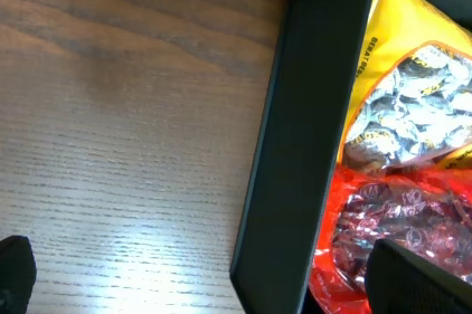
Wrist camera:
[request] teleop check: sideways distance from claw to the yellow packet located at column 452, row 94?
a) right 12 cm
b) left 12 cm
[reply] a) right 12 cm
[request] How far forward, along the gripper's axis, is the yellow packet located at column 452, row 94 from the tips of the jaws?
a) 5 cm
b) 26 cm
c) 15 cm
d) 9 cm
[reply] d) 9 cm
